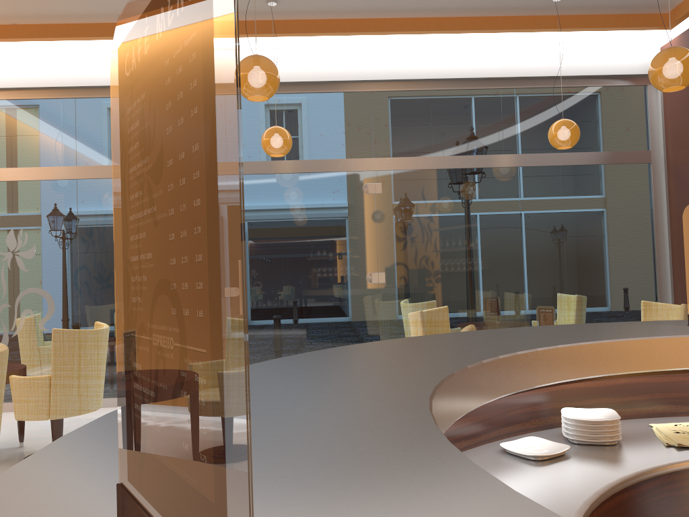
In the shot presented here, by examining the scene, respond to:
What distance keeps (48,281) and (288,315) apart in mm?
2629

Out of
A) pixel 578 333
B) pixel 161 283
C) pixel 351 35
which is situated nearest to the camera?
pixel 161 283

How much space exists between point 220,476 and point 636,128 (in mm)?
7542

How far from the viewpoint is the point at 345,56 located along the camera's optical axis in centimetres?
664

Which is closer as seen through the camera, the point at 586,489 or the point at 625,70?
the point at 586,489

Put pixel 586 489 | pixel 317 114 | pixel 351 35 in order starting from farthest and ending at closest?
1. pixel 317 114
2. pixel 351 35
3. pixel 586 489

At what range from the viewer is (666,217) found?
6739 millimetres

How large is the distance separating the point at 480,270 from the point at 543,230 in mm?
854

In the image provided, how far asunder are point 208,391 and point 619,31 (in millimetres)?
7345

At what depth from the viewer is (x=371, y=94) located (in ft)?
22.1

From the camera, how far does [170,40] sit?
1.20 ft

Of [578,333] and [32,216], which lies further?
[32,216]

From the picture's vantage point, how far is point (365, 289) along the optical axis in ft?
21.8

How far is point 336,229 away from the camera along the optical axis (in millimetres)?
6651

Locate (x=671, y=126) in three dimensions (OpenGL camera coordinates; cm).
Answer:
(363, 147, -664)

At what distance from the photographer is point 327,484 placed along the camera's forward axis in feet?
1.91

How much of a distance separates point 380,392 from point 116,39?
737 mm

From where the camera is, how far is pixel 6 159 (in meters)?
6.53

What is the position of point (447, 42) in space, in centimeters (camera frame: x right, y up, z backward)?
(114, 239, -660)

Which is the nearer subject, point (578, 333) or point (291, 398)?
point (291, 398)

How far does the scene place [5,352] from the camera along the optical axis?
10.5 ft

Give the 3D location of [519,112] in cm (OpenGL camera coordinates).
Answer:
(199, 166, -679)

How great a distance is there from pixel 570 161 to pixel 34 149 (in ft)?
19.6
